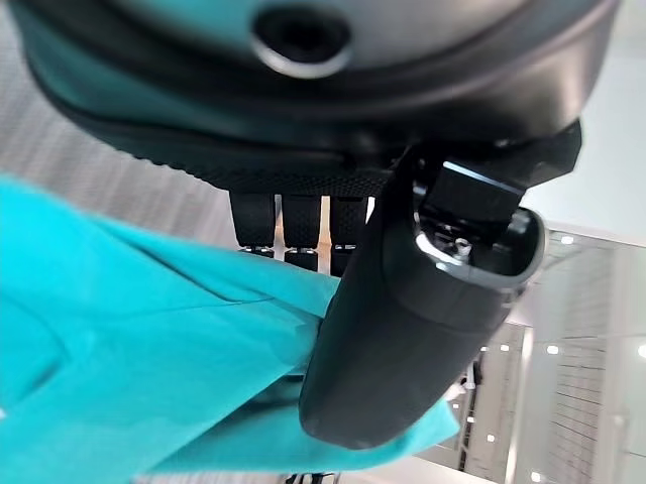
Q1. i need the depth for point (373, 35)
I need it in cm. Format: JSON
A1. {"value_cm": 4.0}

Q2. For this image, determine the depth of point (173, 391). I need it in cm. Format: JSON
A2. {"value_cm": 11.7}

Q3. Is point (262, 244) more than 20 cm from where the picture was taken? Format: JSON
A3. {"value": false}

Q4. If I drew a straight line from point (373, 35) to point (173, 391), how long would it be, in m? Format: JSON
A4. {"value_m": 0.131}

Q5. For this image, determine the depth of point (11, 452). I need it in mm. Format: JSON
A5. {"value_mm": 99}

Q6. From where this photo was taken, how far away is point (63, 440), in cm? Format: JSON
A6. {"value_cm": 10.4}

